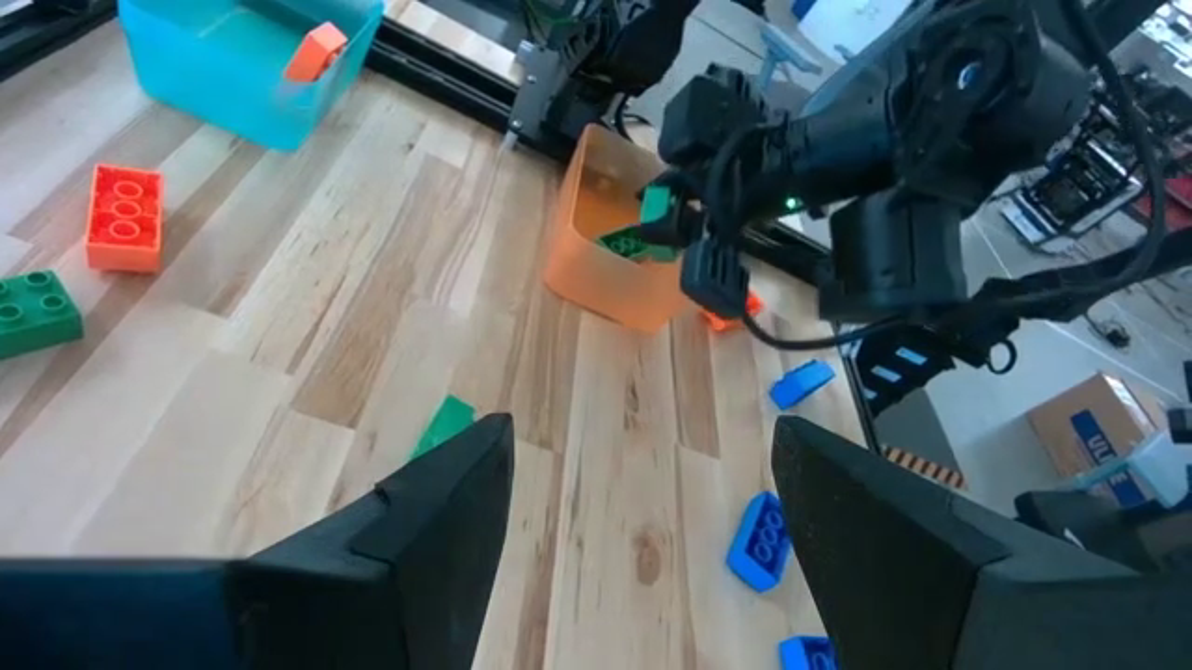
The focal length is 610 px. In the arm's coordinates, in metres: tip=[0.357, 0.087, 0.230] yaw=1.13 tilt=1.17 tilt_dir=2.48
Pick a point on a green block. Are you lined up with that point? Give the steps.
Green block: pixel (40, 313)
Where the gripper would land if lowered straight down: below the picture
Error right in the picture ≈ -0.204 m
Error up in the picture ≈ 0.149 m
Picture right, in the arm's axes = (cos(yaw), sin(yaw)) = (cos(1.13), sin(1.13)) = (0.427, 0.904)
Picture up, in the arm's axes = (-sin(yaw), cos(yaw)) = (-0.904, 0.427)
Move = error right · picture right + error up · picture up = -0.204 · (0.427, 0.904) + 0.149 · (-0.904, 0.427) = (-0.222, -0.121) m
Goal = tip + move = (0.357, 0.087) + (-0.222, -0.121) = (0.135, -0.034) m
Distance to move = √((-0.222)² + (-0.121)²) = 0.253 m
Lined up (within 0.02 m)? 0.253 ≥ 0.02, so no
